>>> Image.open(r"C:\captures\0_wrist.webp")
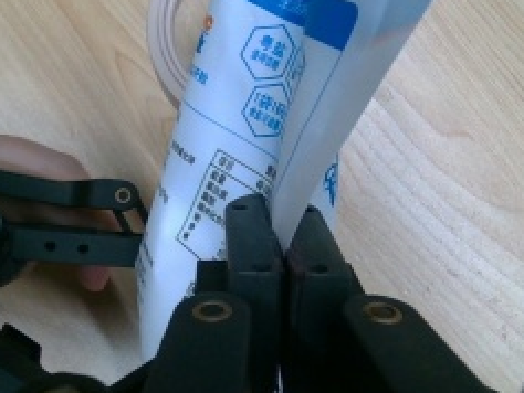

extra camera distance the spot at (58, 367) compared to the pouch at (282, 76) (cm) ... 12.4
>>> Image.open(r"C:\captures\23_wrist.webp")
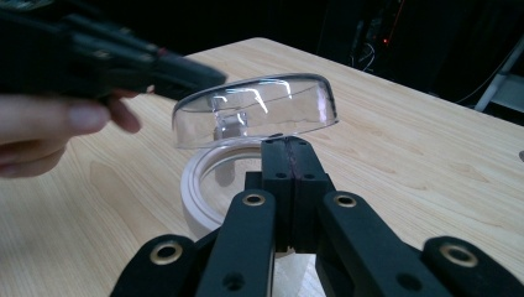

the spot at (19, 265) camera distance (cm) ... 19.3
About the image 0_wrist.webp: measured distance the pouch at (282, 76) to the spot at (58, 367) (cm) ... 20.6
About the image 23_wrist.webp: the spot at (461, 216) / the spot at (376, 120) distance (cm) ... 16.3
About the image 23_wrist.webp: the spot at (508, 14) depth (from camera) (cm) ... 124.5
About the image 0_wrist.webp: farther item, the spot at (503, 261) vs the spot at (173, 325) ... spot at (503, 261)
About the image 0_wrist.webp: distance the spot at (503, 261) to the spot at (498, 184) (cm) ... 4.2
